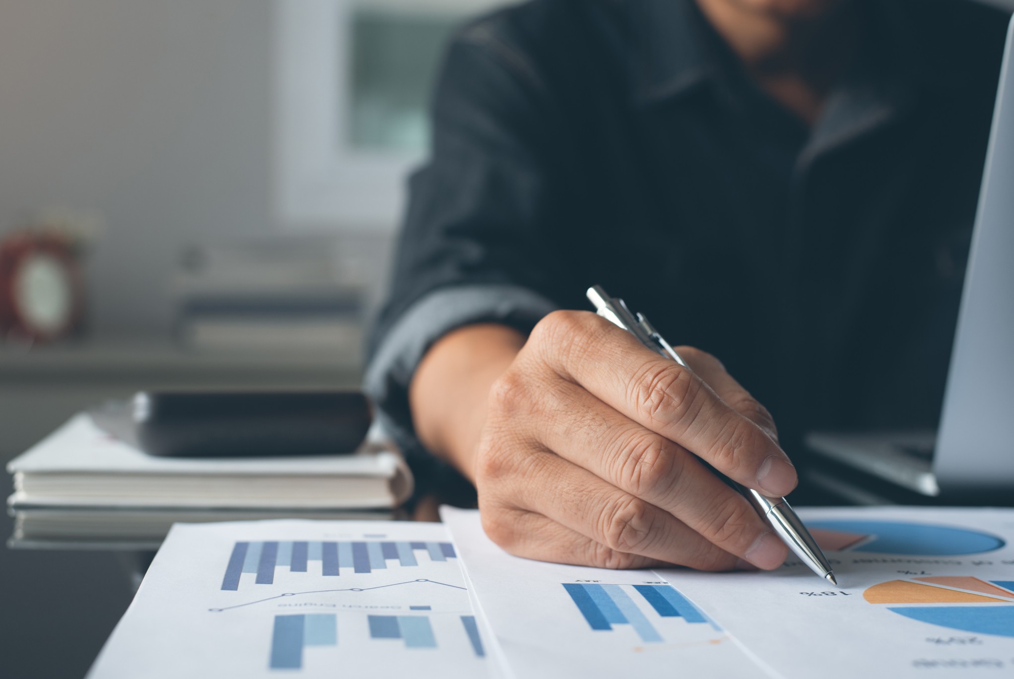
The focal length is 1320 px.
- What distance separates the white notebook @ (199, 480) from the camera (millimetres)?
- Relative to the camera, the white notebook @ (199, 480) sits at a depth of 546 mm.
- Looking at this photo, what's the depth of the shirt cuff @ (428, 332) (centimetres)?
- The camera is separated from the shirt cuff @ (428, 332) by 68.0 cm.
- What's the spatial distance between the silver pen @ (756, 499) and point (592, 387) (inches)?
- The direct distance between the silver pen @ (756, 499) and point (592, 387) works out to 2.7 in.
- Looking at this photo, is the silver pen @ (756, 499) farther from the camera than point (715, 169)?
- no
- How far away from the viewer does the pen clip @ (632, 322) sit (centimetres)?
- The pen clip @ (632, 322) lies at roughly 48.9 cm from the camera.
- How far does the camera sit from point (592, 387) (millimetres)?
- Point (592, 387) has a depth from the camera of 467 mm.
